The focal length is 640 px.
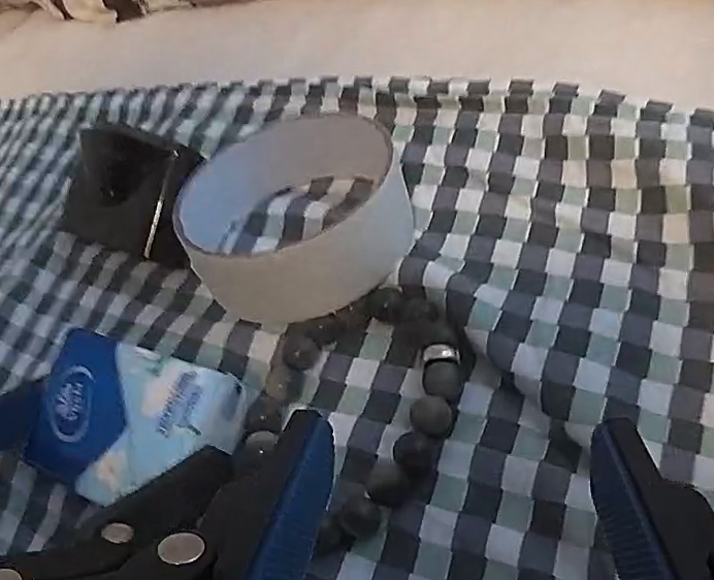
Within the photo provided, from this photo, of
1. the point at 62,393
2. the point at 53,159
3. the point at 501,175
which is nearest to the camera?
the point at 62,393

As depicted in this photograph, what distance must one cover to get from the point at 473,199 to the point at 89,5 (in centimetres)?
42.1

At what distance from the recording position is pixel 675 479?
143 mm

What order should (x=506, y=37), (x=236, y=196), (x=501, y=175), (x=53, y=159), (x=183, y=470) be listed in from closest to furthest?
1. (x=183, y=470)
2. (x=501, y=175)
3. (x=236, y=196)
4. (x=506, y=37)
5. (x=53, y=159)

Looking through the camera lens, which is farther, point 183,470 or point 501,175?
point 501,175

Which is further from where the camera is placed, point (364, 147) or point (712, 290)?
point (364, 147)

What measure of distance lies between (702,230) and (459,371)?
0.291 feet

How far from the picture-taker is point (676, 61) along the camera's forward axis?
0.809ft

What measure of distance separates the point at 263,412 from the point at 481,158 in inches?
4.80

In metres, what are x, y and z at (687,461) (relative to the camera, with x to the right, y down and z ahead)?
(0.084, 0.046, 0.146)

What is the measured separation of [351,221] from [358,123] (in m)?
0.055

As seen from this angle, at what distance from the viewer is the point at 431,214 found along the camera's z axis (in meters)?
0.228

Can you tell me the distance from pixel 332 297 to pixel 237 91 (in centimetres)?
15.5

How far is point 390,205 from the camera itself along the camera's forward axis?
0.658 feet

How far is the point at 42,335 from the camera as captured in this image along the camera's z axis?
0.826ft

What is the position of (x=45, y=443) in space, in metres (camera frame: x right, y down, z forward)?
(-0.106, 0.051, 0.193)

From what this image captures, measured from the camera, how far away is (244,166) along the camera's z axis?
9.70 inches

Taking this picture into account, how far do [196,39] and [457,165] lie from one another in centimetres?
24.0

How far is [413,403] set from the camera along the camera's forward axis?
7.41 inches

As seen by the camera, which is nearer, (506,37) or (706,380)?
(706,380)

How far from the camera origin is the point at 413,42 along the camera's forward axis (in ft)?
1.010

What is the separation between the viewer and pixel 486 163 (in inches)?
9.14

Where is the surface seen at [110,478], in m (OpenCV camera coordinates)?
(-0.076, 0.057, 0.179)
